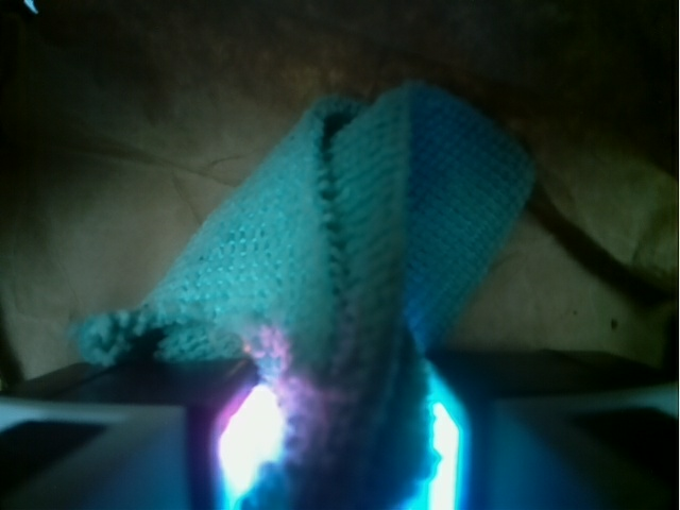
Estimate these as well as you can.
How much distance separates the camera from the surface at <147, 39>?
0.08m

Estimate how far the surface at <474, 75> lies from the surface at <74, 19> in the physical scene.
0.10m

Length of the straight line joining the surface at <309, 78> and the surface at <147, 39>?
0.04m

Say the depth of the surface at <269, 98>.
0.08m

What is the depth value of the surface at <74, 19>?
0.08m

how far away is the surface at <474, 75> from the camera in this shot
0.08m

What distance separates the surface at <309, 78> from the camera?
0.08m

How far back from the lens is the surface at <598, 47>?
0.08m

